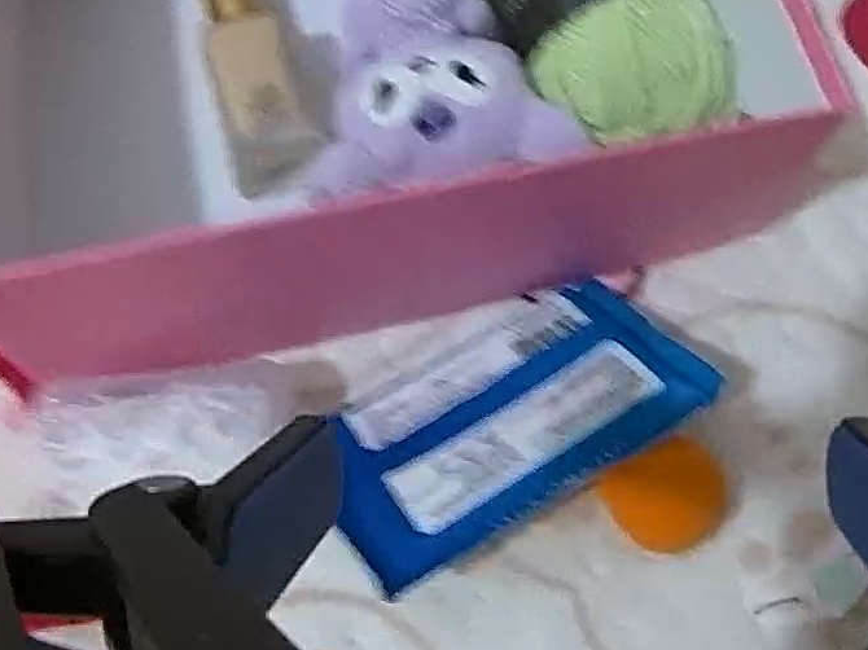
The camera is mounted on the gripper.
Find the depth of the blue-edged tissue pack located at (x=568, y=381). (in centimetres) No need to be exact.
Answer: Its depth is about 34 cm.
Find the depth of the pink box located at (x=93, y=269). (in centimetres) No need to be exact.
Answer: Its depth is about 25 cm.
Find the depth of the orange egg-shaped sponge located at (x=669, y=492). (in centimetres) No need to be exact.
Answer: Its depth is about 33 cm.
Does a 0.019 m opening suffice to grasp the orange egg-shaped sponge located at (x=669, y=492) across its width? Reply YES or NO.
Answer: NO
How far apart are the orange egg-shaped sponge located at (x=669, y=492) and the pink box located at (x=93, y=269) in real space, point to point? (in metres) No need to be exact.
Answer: Roughly 0.20 m.
